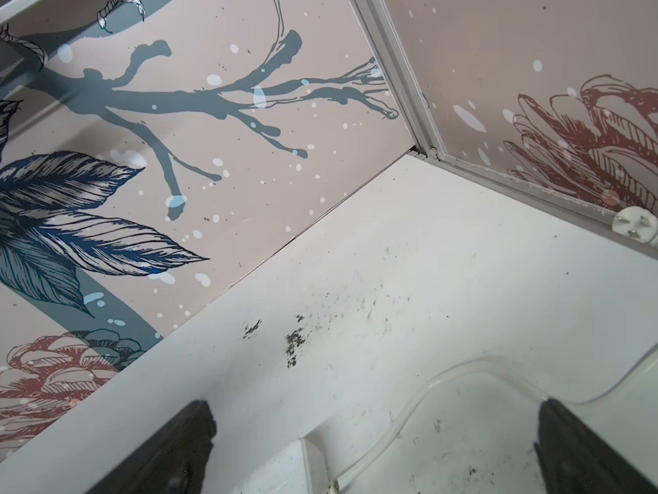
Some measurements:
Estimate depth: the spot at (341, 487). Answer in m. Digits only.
0.242
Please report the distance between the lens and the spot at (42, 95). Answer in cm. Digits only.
47.3
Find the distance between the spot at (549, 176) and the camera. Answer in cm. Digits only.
35.2
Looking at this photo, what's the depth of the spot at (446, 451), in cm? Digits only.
21.3
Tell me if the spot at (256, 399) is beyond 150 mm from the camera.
Yes.
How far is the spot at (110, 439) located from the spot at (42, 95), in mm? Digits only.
419
